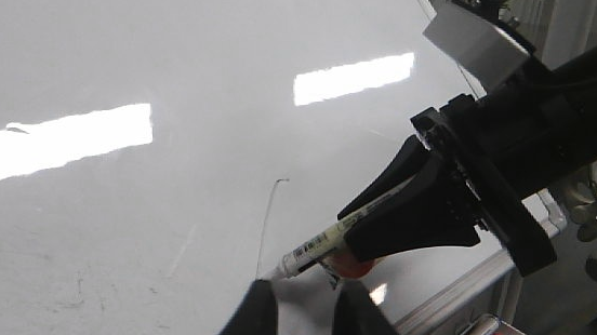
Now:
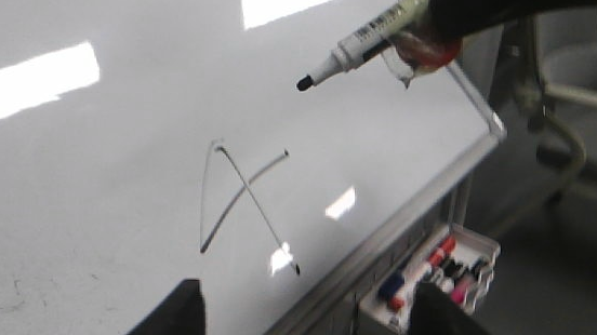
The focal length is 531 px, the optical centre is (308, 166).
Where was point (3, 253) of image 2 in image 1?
[73, 250]
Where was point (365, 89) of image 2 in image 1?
hidden
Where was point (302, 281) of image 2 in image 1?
out of view
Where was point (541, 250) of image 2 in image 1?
out of view
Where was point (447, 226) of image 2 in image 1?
[495, 322]
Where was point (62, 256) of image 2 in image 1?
[126, 264]
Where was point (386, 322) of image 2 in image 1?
out of view
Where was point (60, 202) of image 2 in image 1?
[132, 212]
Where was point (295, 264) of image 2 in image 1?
hidden
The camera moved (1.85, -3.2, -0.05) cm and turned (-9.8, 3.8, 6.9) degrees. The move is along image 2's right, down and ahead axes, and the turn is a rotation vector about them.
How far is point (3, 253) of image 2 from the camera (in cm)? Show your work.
Match in image 1: (73, 250)
Lens distortion: small
Corrected for the turn = (73, 250) rotated by (9.8, -3.8, -6.9) degrees = (41, 190)
Parallax in y = 190 − 253 = -63 px
Pixels from centre = 190 − 166 = 24 px
Depth = (focal length × move down − pixels from centre × move ahead) / parallax = (531 × (-3.2) − 24 × (-0.05)) / (-63) = (-1699.2 − (-1.2)) / (-63) = -1698 / (-63) = 27.0 cm
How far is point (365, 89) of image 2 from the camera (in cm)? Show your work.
Match in image 1: hidden, so can't triangulate
Depth by eye ≈ 47.6 cm
